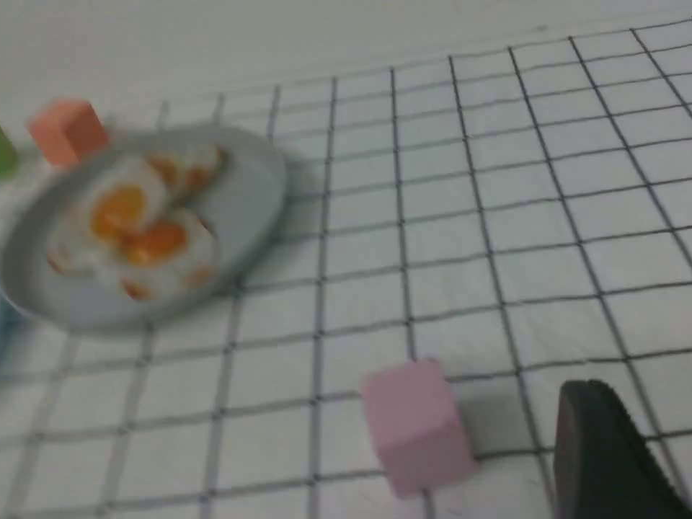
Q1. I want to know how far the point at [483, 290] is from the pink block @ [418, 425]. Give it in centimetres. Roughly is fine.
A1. roughly 11 centimetres

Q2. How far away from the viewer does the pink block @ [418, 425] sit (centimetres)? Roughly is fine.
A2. That's 24 centimetres.

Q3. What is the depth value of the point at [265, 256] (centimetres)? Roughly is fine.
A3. Roughly 40 centimetres from the viewpoint.

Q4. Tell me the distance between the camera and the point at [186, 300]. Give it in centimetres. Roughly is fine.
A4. About 37 centimetres.

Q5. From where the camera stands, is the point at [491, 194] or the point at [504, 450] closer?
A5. The point at [504, 450] is the nearer one.

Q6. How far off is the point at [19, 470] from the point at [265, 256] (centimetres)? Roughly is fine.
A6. About 17 centimetres.

